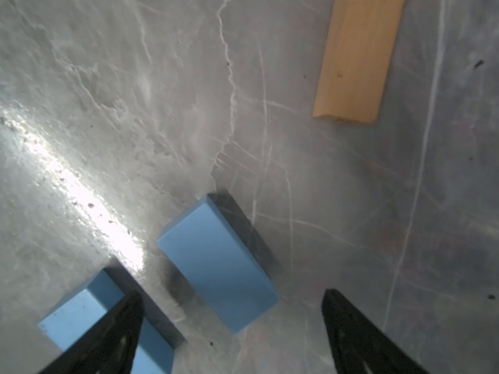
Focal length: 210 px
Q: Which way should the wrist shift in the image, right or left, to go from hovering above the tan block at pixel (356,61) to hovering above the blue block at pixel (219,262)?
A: Left
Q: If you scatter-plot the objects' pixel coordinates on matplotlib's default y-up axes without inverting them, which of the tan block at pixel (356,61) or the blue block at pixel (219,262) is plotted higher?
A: The blue block
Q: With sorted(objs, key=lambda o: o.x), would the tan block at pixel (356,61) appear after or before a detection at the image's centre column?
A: After
